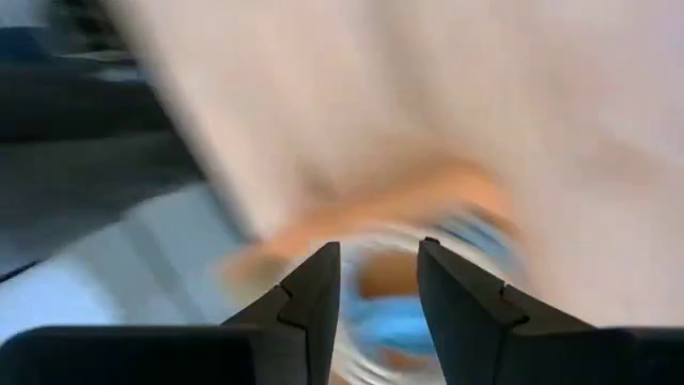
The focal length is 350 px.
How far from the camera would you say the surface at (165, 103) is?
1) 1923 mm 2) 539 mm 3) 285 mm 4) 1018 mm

3)

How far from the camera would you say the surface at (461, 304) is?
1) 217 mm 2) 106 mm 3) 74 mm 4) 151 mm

3)

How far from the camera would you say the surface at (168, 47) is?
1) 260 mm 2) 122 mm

1)

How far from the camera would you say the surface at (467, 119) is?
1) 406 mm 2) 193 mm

2)

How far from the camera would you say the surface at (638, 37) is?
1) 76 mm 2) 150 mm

2)

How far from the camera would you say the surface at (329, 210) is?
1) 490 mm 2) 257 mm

2)

